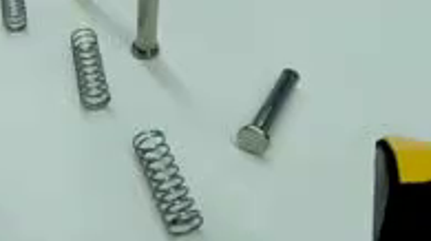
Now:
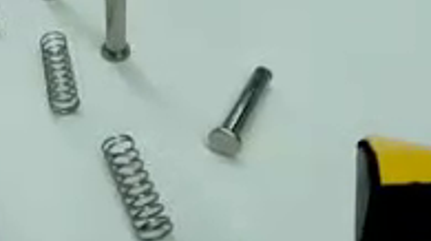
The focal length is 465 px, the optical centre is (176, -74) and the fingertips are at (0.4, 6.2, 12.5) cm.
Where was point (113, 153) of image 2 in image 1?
[144, 148]
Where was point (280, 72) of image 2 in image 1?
[306, 75]
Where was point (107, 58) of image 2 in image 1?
[136, 56]
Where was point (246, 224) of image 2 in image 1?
[270, 221]
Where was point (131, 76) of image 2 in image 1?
[161, 74]
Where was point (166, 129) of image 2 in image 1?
[195, 126]
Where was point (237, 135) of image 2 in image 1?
[266, 134]
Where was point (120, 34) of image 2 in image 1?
[151, 33]
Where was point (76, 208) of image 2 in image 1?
[104, 202]
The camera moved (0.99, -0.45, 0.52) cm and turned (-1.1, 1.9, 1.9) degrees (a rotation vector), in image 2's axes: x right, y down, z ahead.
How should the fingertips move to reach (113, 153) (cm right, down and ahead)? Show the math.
Same point in image 1: (144, 148)
Lens distortion: too large to triangulate
Estimated depth: about 19.6 cm
Right of the camera: about -2.9 cm
Down from the camera: about 10.5 cm
From the fingertips = (right, down, depth) - fingertips = (-2.9, 10.5, 19.6) - (0.4, 6.2, 12.5) = (-3.3, 4.3, 7.1) cm
Between the fingers? no
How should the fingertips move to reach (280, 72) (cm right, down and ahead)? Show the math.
Same point in image 1: (306, 75)
Lens distortion: too large to triangulate
Estimated depth: about 25.9 cm
Right of the camera: about 6.1 cm
Down from the camera: about 8.6 cm
From the fingertips = (right, down, depth) - fingertips = (6.1, 8.6, 25.9) - (0.4, 6.2, 12.5) = (5.7, 2.4, 13.4) cm
Between the fingers? no
